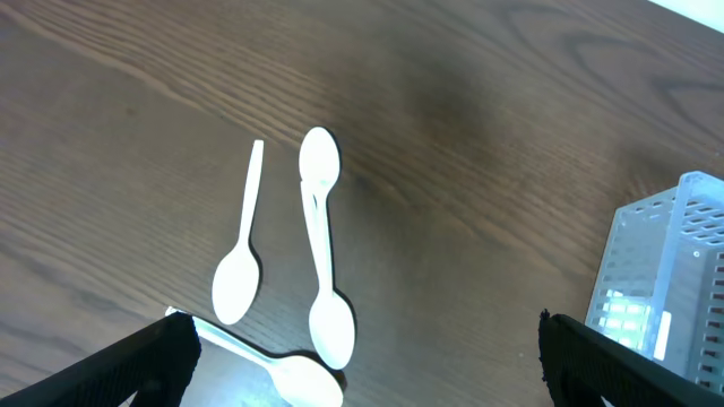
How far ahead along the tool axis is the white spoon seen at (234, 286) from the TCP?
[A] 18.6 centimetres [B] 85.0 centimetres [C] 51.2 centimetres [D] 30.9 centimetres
[A] 18.6 centimetres
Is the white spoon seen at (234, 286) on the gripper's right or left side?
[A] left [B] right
[A] left
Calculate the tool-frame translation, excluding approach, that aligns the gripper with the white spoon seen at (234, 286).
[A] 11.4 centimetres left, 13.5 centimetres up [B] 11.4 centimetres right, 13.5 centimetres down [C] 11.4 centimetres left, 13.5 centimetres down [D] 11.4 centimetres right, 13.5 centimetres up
[C] 11.4 centimetres left, 13.5 centimetres down
